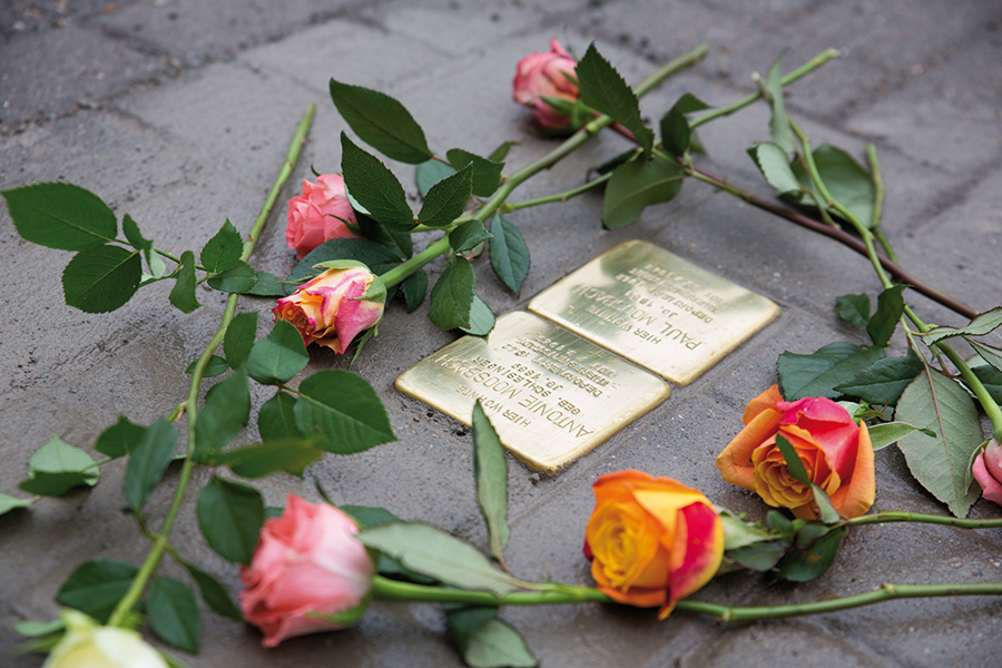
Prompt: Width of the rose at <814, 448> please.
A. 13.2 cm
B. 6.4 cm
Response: B

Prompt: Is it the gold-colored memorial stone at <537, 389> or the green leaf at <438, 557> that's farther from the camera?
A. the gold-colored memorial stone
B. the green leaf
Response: A

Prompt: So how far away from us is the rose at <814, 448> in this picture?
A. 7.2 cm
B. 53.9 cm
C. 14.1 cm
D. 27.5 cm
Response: B

